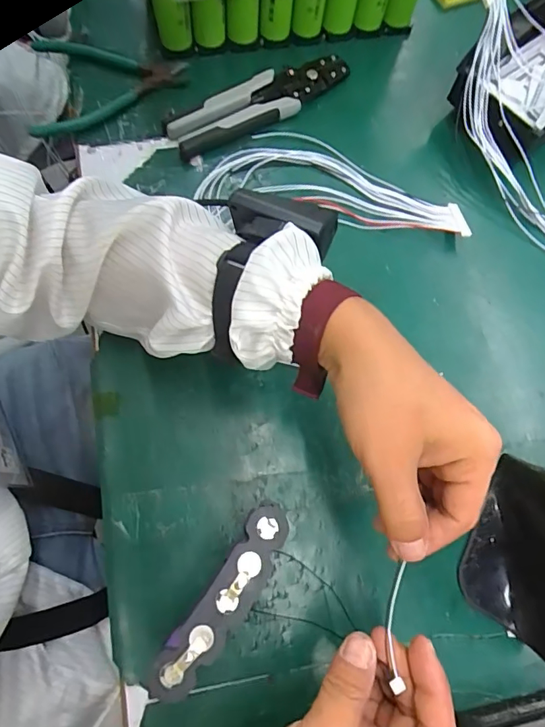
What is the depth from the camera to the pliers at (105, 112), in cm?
44.8
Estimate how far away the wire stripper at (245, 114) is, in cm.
46.4
